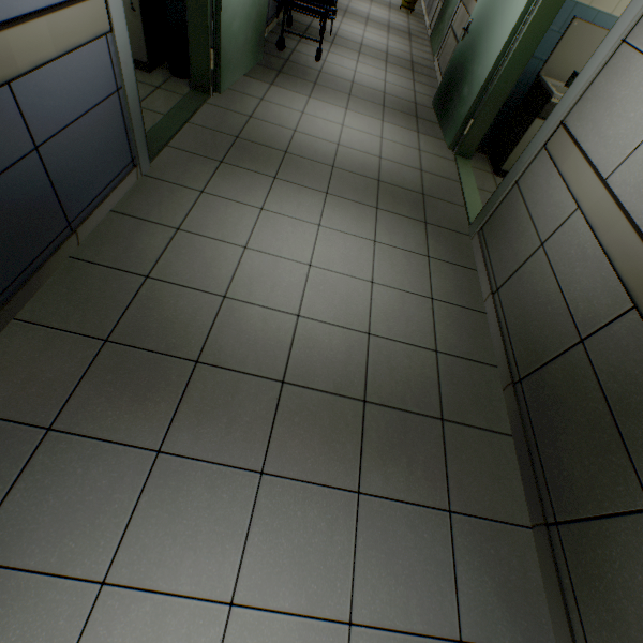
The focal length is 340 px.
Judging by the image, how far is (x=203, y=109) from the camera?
3.58m

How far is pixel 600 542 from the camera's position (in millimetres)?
1508

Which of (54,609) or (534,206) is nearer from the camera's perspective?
(54,609)

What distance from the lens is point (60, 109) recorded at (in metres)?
1.81

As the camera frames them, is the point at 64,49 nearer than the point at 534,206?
Yes

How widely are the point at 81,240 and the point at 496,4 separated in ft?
16.1

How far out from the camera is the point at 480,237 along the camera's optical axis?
320 cm

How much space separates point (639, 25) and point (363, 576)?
11.0ft

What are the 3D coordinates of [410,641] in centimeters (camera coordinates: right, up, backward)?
(38, -134, -146)

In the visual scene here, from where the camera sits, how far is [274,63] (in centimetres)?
476

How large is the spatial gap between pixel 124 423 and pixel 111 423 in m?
0.06

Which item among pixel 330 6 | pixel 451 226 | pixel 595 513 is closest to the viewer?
pixel 595 513

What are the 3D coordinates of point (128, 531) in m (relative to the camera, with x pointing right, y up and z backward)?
(-0.81, -0.88, -1.46)

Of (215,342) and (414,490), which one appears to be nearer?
(414,490)

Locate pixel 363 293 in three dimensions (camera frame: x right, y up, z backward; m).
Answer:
(0.32, 0.22, -2.58)

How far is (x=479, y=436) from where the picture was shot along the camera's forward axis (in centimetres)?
210

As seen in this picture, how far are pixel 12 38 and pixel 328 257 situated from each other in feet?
6.50

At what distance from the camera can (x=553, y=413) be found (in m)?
1.92

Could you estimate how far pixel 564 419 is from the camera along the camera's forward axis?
184 centimetres

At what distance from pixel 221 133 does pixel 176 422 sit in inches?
115

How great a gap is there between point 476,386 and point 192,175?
2.79 m

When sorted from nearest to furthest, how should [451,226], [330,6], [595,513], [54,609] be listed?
[54,609] → [595,513] → [451,226] → [330,6]

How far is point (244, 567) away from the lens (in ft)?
4.85
